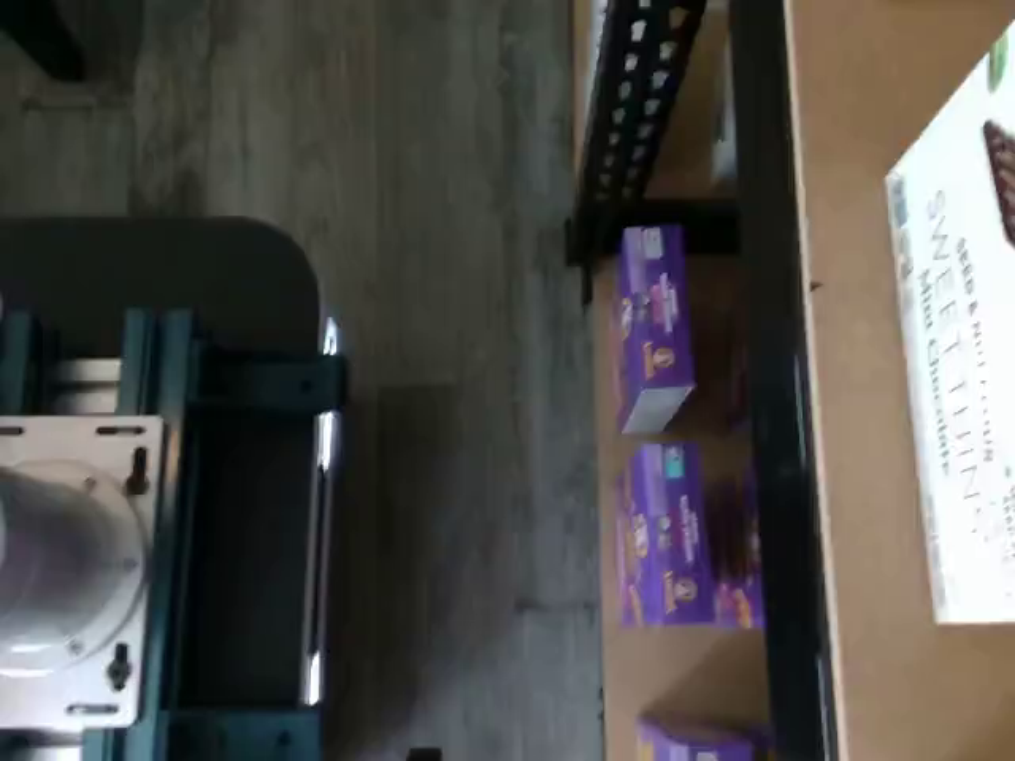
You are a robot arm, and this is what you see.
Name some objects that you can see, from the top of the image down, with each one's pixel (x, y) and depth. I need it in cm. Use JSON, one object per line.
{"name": "metal shelf rack", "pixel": [646, 48], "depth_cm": 67.3}
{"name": "white cardboard box", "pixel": [952, 194], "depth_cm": 26.5}
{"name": "purple box", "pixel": [655, 374], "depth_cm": 76.1}
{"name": "purple box", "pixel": [733, 522], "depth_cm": 84.2}
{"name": "purple box", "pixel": [663, 566], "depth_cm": 72.6}

